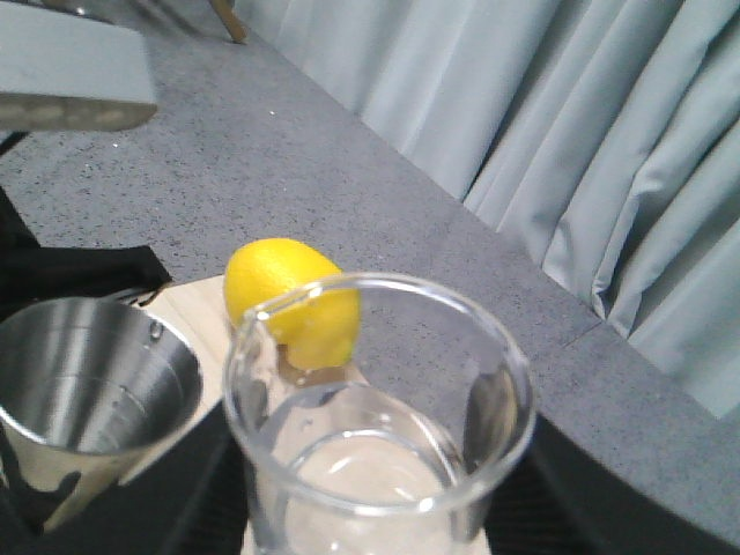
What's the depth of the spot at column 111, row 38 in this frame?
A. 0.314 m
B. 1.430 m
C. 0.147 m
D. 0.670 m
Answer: C. 0.147 m
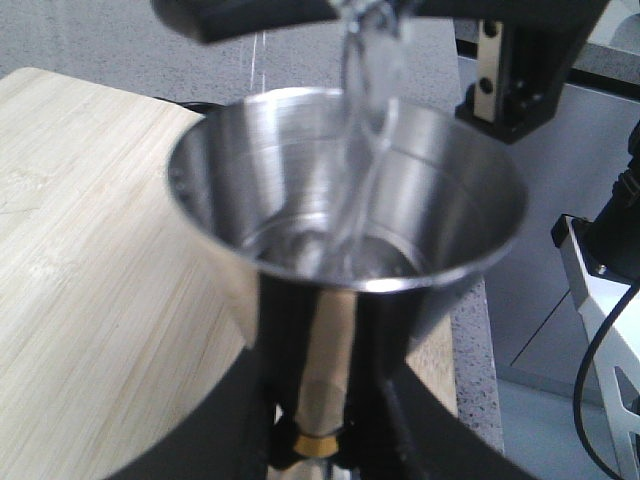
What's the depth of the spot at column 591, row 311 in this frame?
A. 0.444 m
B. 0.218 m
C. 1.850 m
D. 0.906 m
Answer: A. 0.444 m
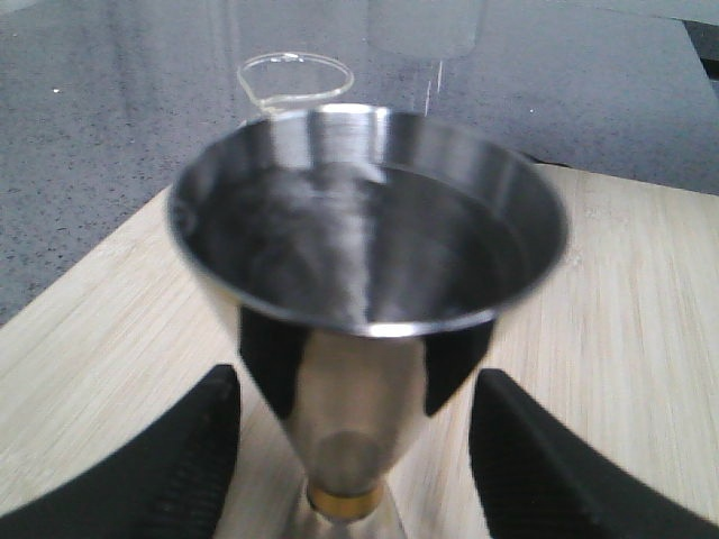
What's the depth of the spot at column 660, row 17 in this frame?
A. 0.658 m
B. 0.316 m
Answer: A. 0.658 m
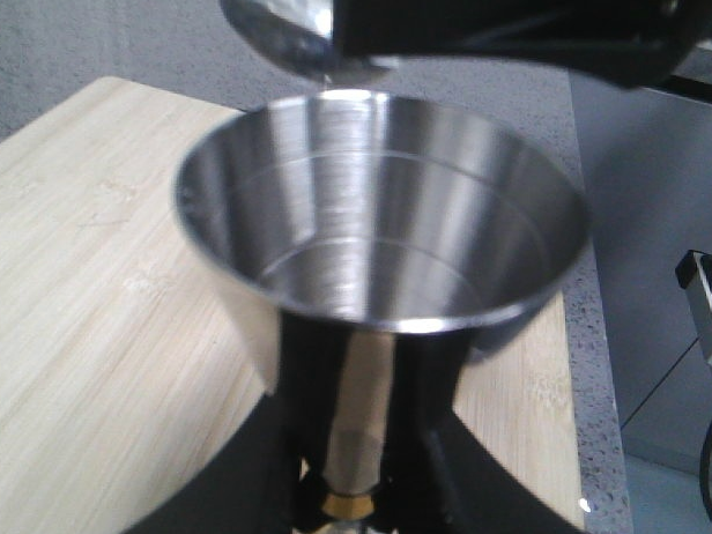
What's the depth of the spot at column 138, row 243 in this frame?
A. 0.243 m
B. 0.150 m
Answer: A. 0.243 m
